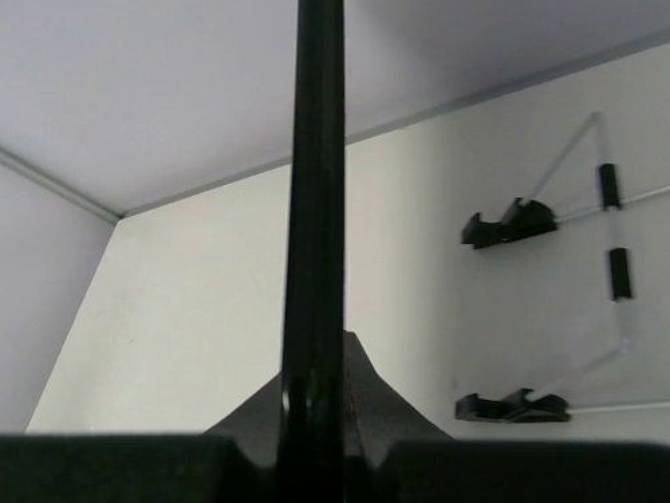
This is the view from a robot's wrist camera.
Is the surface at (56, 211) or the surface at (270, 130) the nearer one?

The surface at (270, 130).

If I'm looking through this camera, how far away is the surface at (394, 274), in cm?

About 49.9 centimeters.

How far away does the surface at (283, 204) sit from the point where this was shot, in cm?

Estimated at 68.7 centimeters.

